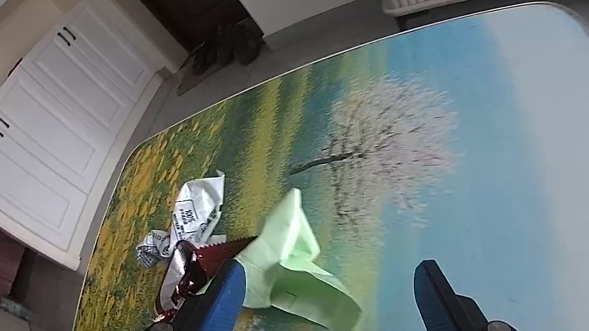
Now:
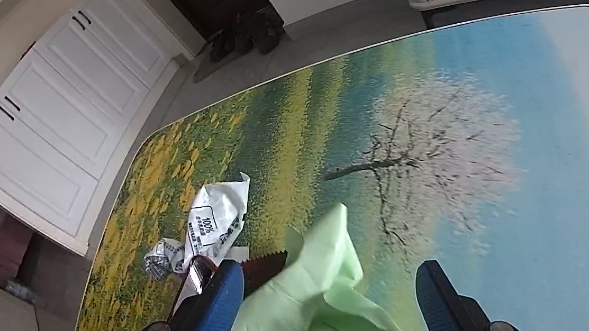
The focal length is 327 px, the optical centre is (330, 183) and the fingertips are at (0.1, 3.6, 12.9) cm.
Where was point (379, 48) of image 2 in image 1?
[339, 57]
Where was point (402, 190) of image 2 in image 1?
[354, 178]
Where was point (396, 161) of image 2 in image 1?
[349, 154]
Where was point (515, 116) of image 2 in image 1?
[454, 109]
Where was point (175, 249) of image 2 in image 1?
[162, 238]
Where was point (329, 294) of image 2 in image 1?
[285, 261]
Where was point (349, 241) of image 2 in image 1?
[304, 220]
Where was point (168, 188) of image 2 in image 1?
[156, 192]
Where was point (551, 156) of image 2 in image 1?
[486, 141]
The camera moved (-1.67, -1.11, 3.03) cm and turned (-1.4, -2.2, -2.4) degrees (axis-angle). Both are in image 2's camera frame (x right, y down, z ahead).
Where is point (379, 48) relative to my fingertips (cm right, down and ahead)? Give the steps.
Match in image 1: (339, 57)
Lens distortion: too large to triangulate
Depth by eye ~ 25.8 cm
Right of the camera ~ 4.2 cm
Down from the camera ~ -11.5 cm
Offset = (right, down, depth) - fingertips = (4.2, -11.5, 25.8) - (0.1, 3.6, 12.9) = (4.1, -15.1, 12.9) cm
Between the fingers? no
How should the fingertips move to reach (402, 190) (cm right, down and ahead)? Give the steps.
Match in image 1: (354, 178)
Lens distortion: small
Corrected for the turn = (354, 178) rotated by (1.4, 2.2, 2.4) degrees = (367, 171)
Disparity in x = 367 - 402 = -35 px
Pixels from centre = 367 - 330 = 37 px
Depth = (focal length * move right - pixels from centre * move ahead) / disparity = (327 * (-1.67) - 37 * 3.03) / (-35) = (-546.09 - 112.11) / (-35) = -658.2 / (-35) = 18.8 cm
Right of the camera ~ 4.3 cm
Down from the camera ~ 0.4 cm
Offset = (right, down, depth) - fingertips = (4.3, 0.4, 18.8) - (0.1, 3.6, 12.9) = (4.2, -3.2, 5.9) cm
Between the fingers? no
